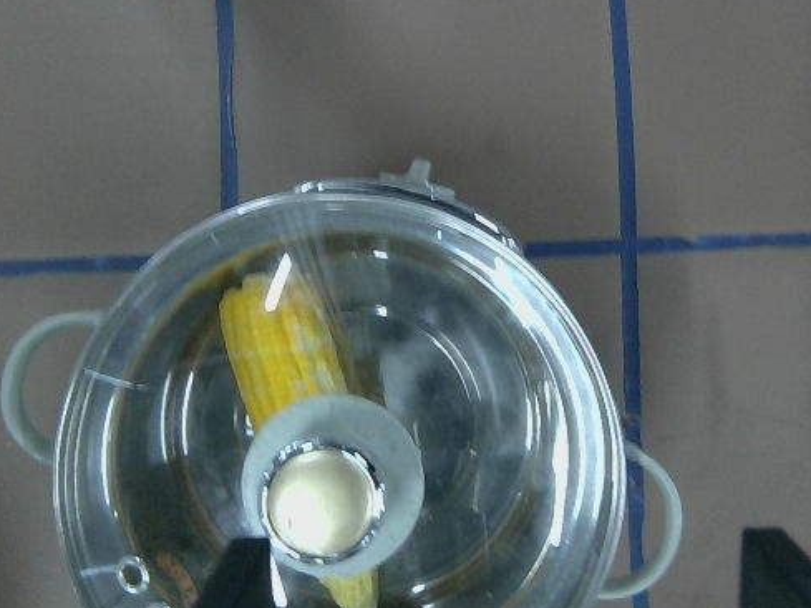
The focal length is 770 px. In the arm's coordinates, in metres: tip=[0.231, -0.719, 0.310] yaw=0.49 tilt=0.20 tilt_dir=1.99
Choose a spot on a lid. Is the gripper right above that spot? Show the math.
Lid: at (339, 375)
Spot straight below the gripper: (464, 417)
Gap right in the image ≈ -0.063 m
Gap up in the image ≈ 0.026 m
Image right, in the arm's axes = (cos(yaw), sin(yaw)) = (cos(0.49), sin(0.49)) = (0.882, 0.471)
Image up, in the arm's axes = (-sin(yaw), cos(yaw)) = (-0.471, 0.882)
Move = gap right * image right + gap up * image up = -0.063 * (0.882, 0.471) + 0.026 * (-0.471, 0.882) = (-0.068, -0.007) m
Target = tip + move = (0.231, -0.719) + (-0.068, -0.007) = (0.163, -0.726) m
Length of the move = sqrt((-0.068)^2 + (-0.007)^2) = 0.068 m
Lined up (within 0.02 m)? 0.068 >= 0.02, so no
